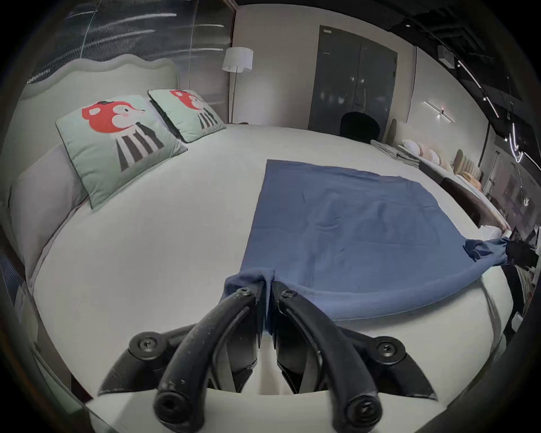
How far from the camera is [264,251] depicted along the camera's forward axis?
0.695ft

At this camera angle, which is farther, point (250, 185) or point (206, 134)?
point (206, 134)

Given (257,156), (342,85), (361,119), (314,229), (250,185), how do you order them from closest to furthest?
(314,229) → (250,185) → (257,156) → (361,119) → (342,85)

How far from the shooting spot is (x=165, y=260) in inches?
7.43

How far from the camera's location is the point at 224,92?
1894 mm

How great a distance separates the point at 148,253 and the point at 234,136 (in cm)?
71.9

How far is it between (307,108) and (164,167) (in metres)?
2.577

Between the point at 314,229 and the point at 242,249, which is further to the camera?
the point at 314,229

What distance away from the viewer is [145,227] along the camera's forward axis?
0.229 metres

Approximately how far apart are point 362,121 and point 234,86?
80.10 inches

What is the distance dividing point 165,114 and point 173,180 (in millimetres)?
550

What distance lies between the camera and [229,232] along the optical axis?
23.7 cm

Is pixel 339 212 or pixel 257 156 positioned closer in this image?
pixel 339 212

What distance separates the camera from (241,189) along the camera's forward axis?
0.332 meters

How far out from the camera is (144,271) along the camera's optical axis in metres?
0.169

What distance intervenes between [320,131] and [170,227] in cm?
283.9

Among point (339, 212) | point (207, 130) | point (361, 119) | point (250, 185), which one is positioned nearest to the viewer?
point (339, 212)

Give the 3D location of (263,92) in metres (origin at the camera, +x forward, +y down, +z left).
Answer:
(2.070, -1.987, 0.123)

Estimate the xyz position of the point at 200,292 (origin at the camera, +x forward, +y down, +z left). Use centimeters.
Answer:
(16.3, 9.0, 8.2)

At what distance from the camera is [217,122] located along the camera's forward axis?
2.759 feet

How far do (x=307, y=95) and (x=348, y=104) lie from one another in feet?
2.305

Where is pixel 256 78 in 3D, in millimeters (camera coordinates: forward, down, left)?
(1924, -2191, 229)

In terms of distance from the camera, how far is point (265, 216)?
0.266m
